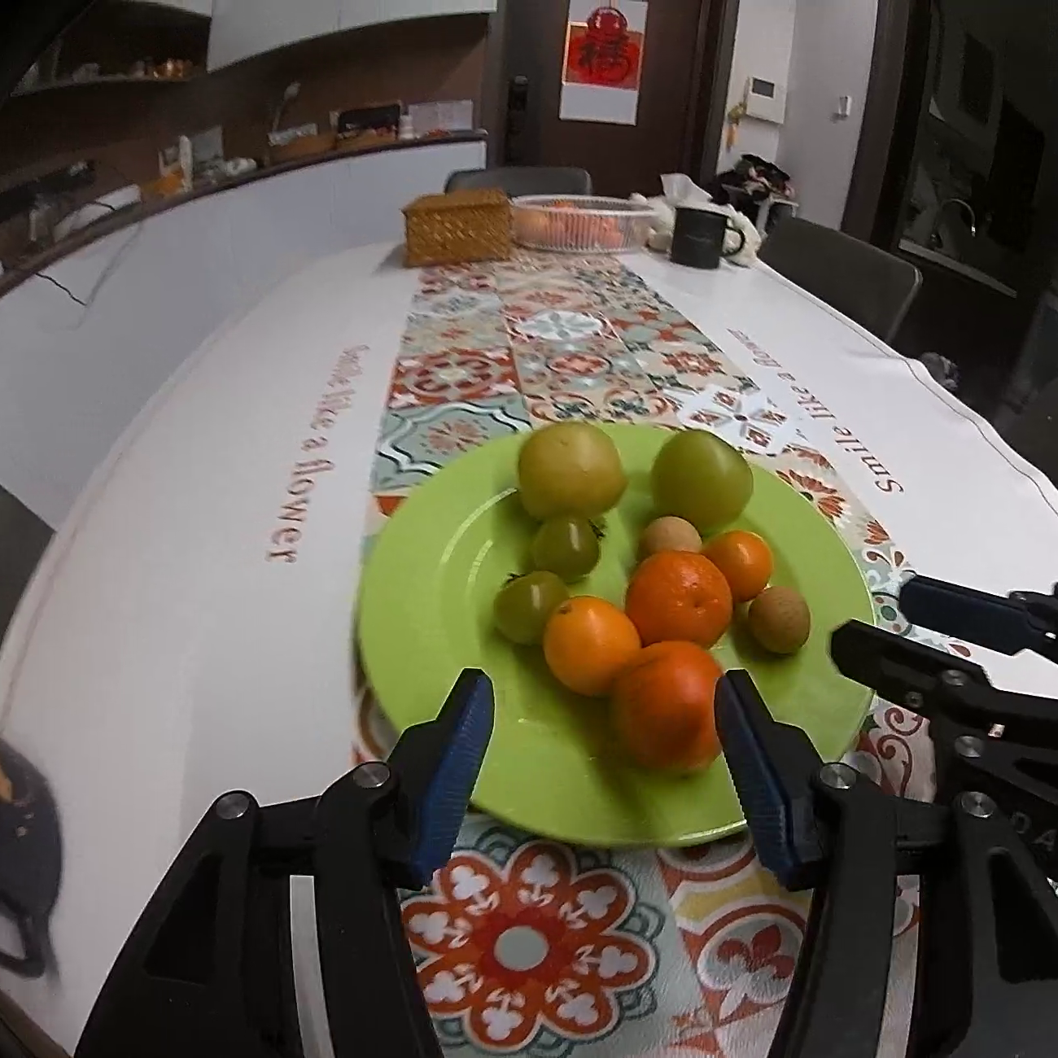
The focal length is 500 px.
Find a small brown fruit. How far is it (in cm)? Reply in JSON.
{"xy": [779, 619], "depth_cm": 18.4}
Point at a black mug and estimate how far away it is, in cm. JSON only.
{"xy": [697, 234], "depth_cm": 65.0}
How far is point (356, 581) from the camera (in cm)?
21.4
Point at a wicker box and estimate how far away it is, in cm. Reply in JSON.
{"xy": [457, 226], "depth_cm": 58.2}
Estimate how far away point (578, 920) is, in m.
0.127
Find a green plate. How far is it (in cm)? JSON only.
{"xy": [423, 619], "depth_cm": 18.6}
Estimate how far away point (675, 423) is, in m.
0.329
